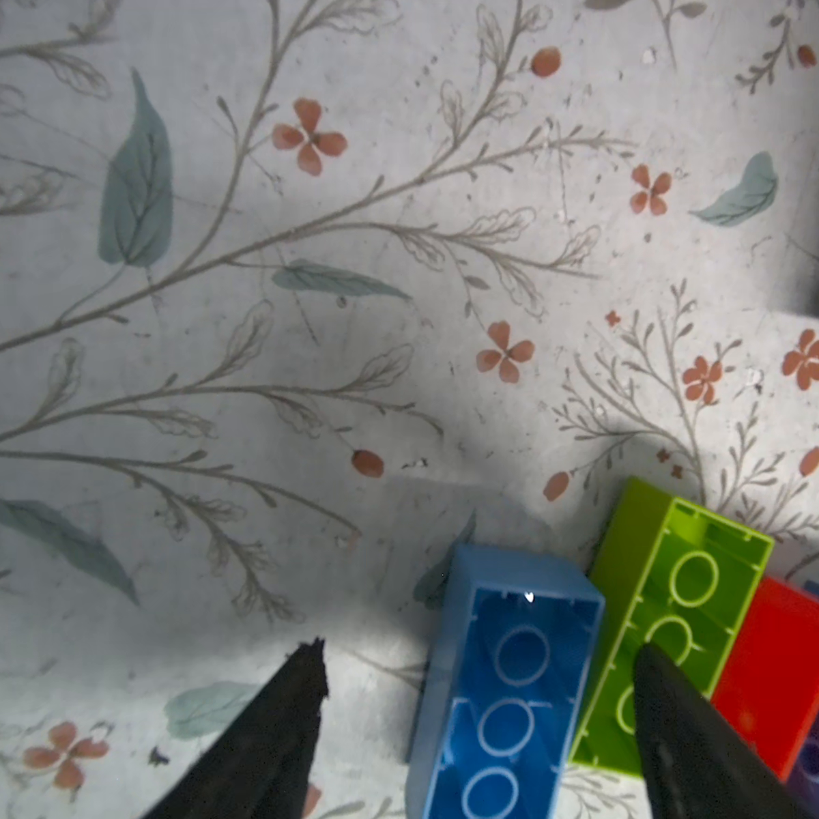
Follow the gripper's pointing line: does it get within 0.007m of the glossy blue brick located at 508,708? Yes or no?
No.
